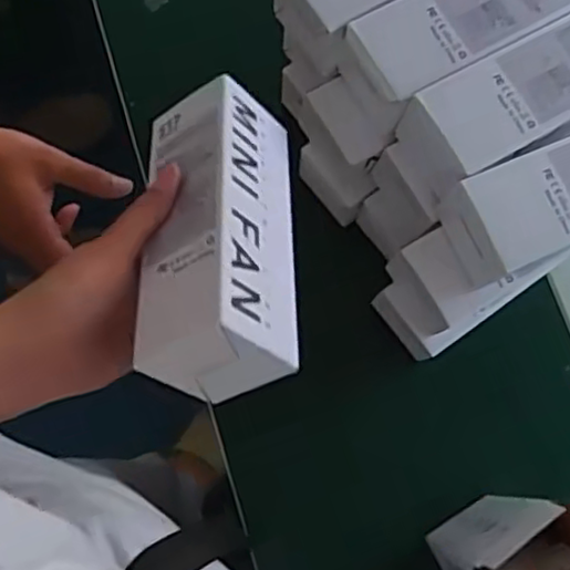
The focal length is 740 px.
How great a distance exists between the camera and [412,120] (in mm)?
498

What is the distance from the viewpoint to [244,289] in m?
0.369

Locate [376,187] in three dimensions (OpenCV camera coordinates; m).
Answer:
(0.071, -0.075, 0.570)

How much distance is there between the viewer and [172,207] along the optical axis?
40.8 cm

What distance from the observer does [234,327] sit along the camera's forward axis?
353mm

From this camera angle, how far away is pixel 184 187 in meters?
0.411

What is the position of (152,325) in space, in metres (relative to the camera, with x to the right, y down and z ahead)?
(-0.067, 0.021, 0.379)

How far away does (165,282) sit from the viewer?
389 mm

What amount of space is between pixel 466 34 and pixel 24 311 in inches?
12.33

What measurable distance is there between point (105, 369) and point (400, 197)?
0.881 feet

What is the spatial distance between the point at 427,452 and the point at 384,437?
0.119 feet

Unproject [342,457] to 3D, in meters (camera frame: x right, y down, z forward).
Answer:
(0.046, 0.137, 0.582)

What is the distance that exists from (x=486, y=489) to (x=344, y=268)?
260 mm

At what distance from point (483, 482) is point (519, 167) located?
0.264 m

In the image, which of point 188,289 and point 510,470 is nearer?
point 188,289

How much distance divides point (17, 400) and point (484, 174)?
292 millimetres

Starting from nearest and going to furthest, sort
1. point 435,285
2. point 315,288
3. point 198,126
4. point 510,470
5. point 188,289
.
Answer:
point 188,289, point 198,126, point 435,285, point 510,470, point 315,288

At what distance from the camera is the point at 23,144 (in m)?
0.550

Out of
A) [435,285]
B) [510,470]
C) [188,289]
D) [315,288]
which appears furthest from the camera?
[315,288]

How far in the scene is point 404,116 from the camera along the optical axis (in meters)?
0.499

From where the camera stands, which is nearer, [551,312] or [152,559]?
[152,559]

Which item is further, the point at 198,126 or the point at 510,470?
the point at 510,470

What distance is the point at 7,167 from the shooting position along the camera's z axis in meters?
0.523
